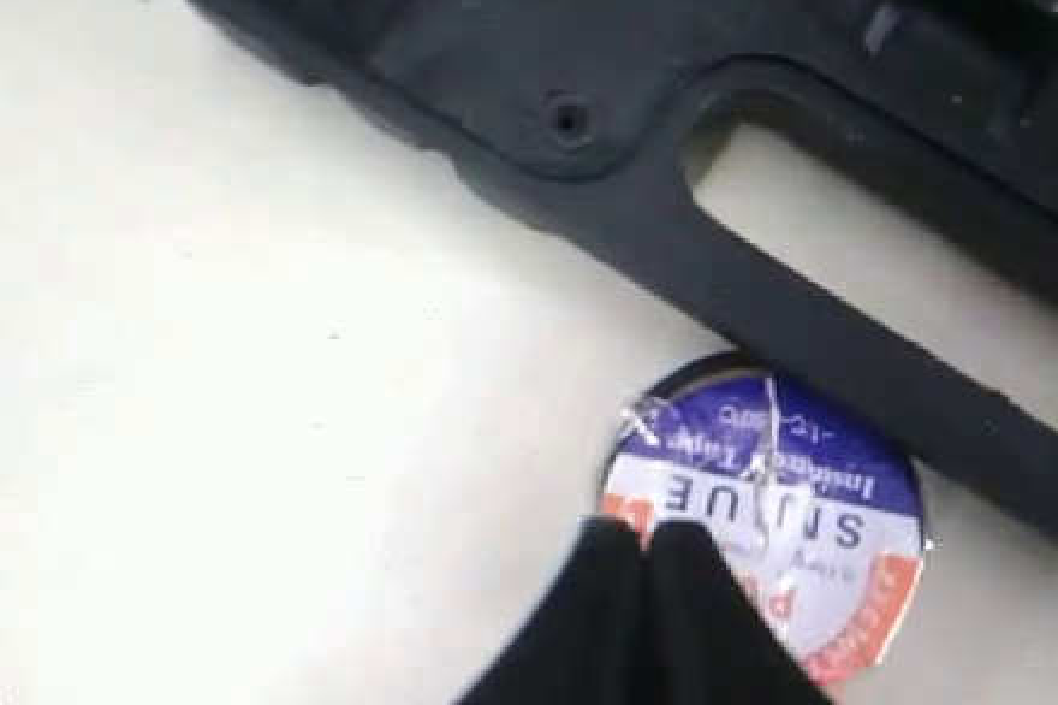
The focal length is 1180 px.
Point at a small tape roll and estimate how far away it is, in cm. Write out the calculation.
Pixel: (782, 506)
Endpoints: (642, 399), (908, 605)
Size in pixels = √((908 - 642)² + (605 - 399)²) = 336 px
True size ≈ 5.3 cm
Distance = focal length × true size / size in pixels = 1180 × 5.3 / 336 = 18.6 cm
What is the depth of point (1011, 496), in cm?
17.5
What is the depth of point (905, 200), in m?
0.197
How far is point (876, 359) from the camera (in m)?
0.176
